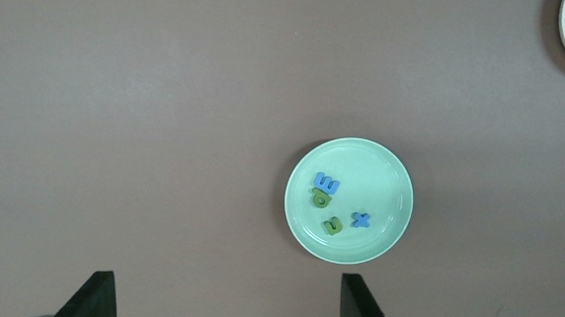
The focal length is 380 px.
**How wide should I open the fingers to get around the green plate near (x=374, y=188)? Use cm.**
19.8 centimeters

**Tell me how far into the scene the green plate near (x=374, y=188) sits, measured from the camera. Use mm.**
610 millimeters

